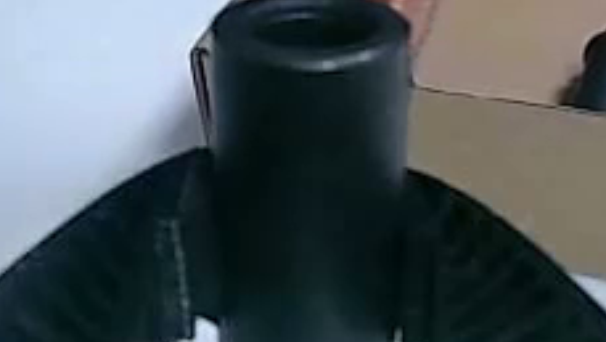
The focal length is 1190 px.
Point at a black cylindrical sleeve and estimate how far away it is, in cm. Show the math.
Pixel: (310, 192)
Endpoints: (213, 192), (400, 192)
Size in the image = 400 - 213 = 187 px
Physical size: about 2.0 cm
Distance from the camera = focal length * physical size / size in the image = 1190 * 2.0 / 187 = 12.7 cm
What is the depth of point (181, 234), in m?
0.123
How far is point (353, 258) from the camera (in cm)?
12.4
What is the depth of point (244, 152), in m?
0.119
